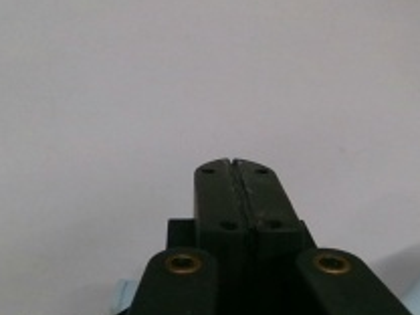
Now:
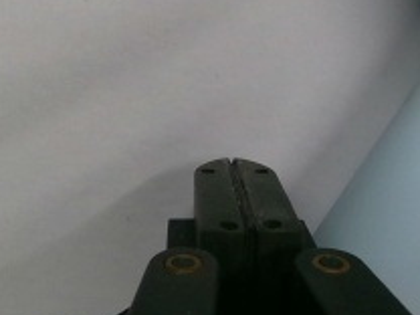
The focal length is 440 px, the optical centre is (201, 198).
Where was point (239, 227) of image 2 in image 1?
on the gripper
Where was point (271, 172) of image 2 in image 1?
on the gripper
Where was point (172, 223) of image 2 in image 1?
on the gripper
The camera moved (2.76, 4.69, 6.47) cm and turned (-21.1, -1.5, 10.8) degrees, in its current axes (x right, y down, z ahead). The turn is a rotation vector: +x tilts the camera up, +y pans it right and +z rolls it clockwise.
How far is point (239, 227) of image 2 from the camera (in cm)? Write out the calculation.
Match in image 1: it moves with the camera, so can't triangulate
Estimated depth ≈ 8.1 cm
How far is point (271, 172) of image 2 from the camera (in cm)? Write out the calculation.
Match in image 1: it moves with the camera, so can't triangulate
Estimated depth ≈ 11.0 cm
